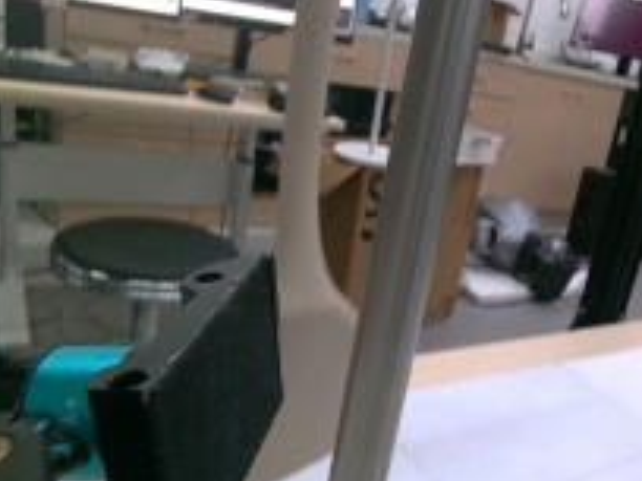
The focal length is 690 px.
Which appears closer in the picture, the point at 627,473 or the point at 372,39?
the point at 627,473

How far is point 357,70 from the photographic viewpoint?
8.966 feet

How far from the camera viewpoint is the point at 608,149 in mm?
3512

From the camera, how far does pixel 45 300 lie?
199.7cm

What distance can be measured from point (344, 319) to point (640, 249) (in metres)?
1.34

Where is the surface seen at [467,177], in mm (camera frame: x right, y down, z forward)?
(440, -189, 2012)

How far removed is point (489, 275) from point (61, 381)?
2.54m

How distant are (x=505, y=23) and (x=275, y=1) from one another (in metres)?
1.73

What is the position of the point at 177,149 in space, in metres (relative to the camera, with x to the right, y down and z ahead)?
(-0.408, -0.269, 2.156)

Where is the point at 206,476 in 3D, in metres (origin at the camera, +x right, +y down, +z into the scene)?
(-0.012, 0.026, 0.079)

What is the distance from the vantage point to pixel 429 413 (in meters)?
0.48

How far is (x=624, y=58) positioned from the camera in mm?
3381

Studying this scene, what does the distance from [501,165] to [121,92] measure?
2.13 metres

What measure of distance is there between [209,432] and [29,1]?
182.8 centimetres

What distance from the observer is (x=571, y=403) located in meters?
0.51

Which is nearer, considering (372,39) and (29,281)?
(29,281)

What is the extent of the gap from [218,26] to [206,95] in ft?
1.59

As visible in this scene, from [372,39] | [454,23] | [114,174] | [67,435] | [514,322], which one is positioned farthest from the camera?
[372,39]

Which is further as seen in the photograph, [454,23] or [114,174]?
[114,174]

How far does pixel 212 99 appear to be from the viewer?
163.8 centimetres

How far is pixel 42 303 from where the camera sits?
6.505 ft

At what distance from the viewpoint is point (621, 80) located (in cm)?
341.5

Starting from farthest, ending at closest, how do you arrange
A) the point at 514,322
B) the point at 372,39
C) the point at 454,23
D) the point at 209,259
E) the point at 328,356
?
1. the point at 372,39
2. the point at 514,322
3. the point at 209,259
4. the point at 328,356
5. the point at 454,23
